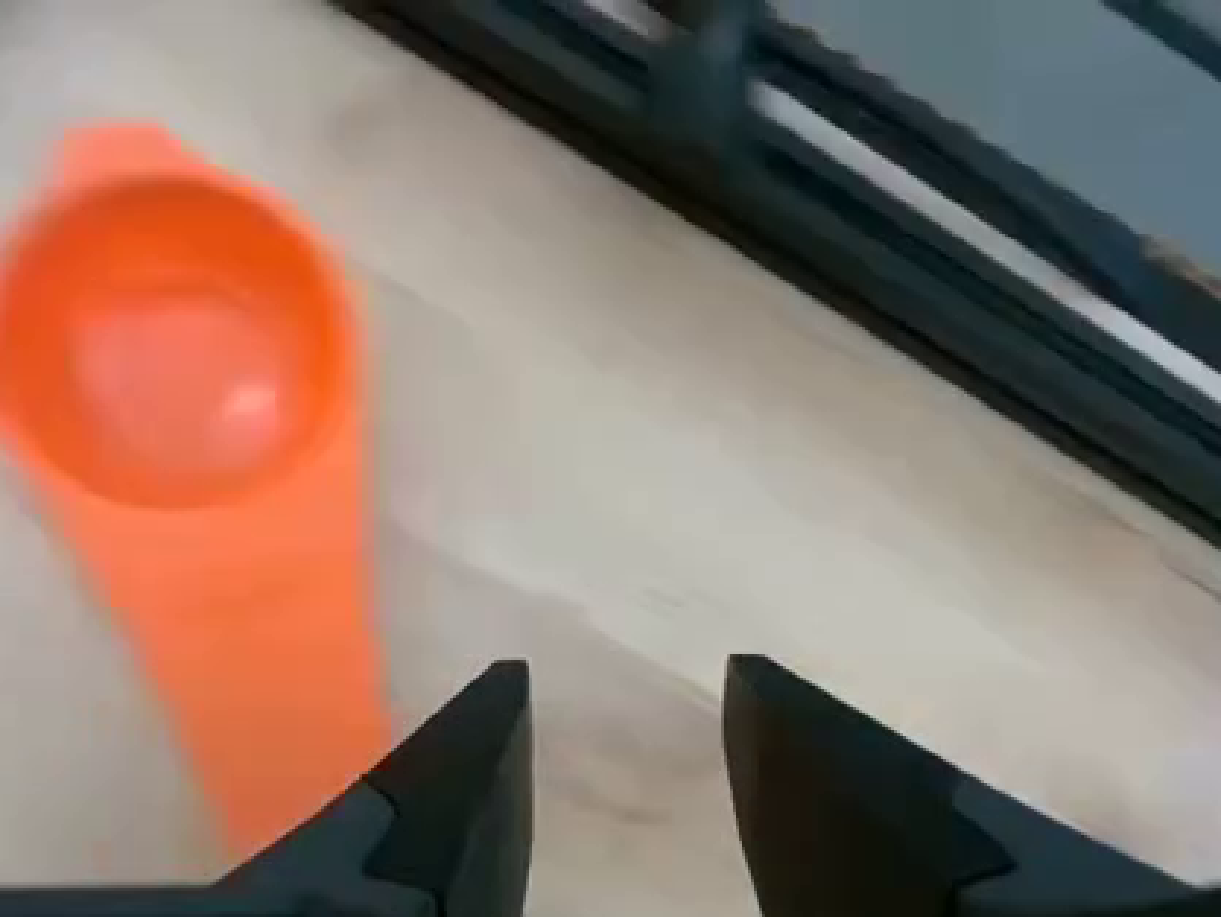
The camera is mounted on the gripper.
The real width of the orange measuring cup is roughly 5 centimeters.
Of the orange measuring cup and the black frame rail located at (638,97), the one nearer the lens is the orange measuring cup.
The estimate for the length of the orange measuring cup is 11 centimeters.
